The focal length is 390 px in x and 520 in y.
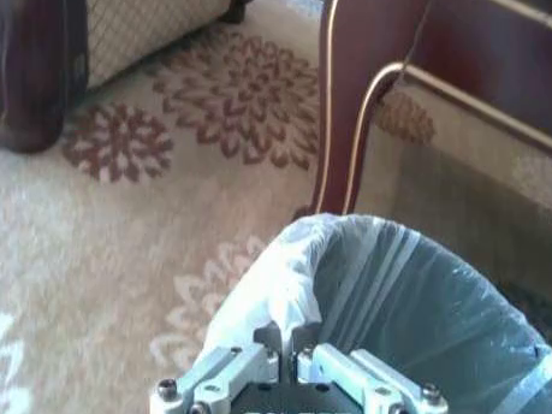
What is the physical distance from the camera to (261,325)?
22.1cm

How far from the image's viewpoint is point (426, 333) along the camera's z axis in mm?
299

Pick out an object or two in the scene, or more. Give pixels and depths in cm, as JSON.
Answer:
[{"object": "plastic bag", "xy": [290, 277], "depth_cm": 23.3}]

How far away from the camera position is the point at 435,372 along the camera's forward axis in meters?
0.294

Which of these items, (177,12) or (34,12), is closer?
(34,12)

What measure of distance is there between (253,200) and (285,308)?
23.59 inches

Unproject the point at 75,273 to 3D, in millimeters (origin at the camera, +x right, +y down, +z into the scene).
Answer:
(-299, 74, 571)

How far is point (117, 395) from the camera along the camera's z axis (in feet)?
1.582

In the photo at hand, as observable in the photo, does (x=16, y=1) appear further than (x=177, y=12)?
No

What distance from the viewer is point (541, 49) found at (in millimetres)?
476

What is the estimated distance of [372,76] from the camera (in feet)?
1.885

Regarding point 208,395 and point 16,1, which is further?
point 16,1

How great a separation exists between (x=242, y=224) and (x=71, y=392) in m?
0.371

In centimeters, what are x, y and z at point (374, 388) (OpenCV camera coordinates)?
(3.8, 5.3, 15.4)

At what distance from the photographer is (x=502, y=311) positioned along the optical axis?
0.905ft

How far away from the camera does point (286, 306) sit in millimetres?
219

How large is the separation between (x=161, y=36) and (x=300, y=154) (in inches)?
15.51

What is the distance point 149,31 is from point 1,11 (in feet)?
1.082
